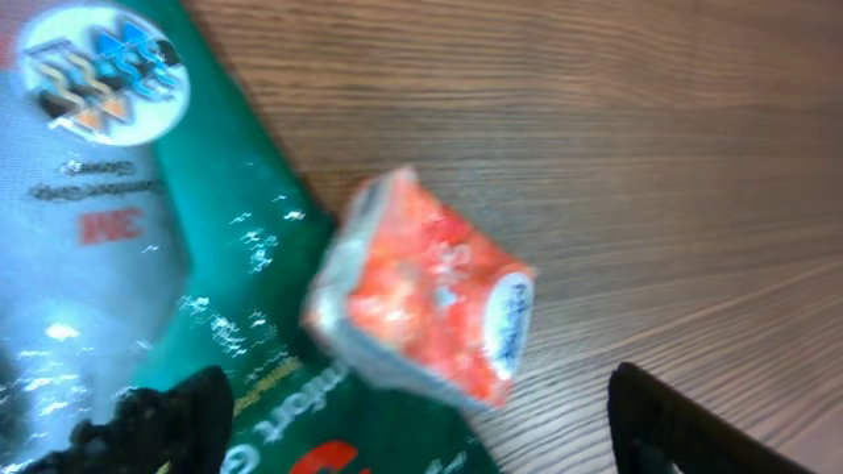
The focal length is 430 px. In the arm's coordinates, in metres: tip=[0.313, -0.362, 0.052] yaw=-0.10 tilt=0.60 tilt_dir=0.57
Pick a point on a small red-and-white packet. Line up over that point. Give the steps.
Small red-and-white packet: pixel (424, 312)
Spot straight below the gripper: (377, 352)
Error right in the picture ~ 0.016 m
Error up in the picture ~ 0.009 m
Picture right, in the arm's axes = (cos(yaw), sin(yaw)) = (cos(-0.10), sin(-0.10)) = (0.995, -0.100)
Picture up, in the arm's axes = (-sin(yaw), cos(yaw)) = (0.100, 0.995)
Move = error right * picture right + error up * picture up = 0.016 * (0.995, -0.100) + 0.009 * (0.100, 0.995) = (0.017, 0.007) m
New position = tip + move = (0.313, -0.362) + (0.017, 0.007) = (0.330, -0.355) m
Length of the move = sqrt(0.017**2 + 0.007**2) = 0.018 m
Lined up to begin with (within 0.02 m)? 0.018 < 0.02, so yes
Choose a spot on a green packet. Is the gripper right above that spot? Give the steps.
Green packet: pixel (198, 328)
Spot straight below the gripper: (377, 352)
Error right in the picture ~ -0.043 m
Error up in the picture ~ 0.005 m
Picture right, in the arm's axes = (cos(yaw), sin(yaw)) = (cos(-0.10), sin(-0.10)) = (0.995, -0.100)
Picture up, in the arm's axes = (-sin(yaw), cos(yaw)) = (0.100, 0.995)
Move = error right * picture right + error up * picture up = -0.043 * (0.995, -0.100) + 0.005 * (0.100, 0.995) = (-0.042, 0.009) m
New position = tip + move = (0.313, -0.362) + (-0.042, 0.009) = (0.271, -0.353) m
Length of the move = sqrt((-0.042)**2 + 0.009**2) = 0.043 m
Lined up (within 0.02 m)? 0.043 >= 0.02, so no
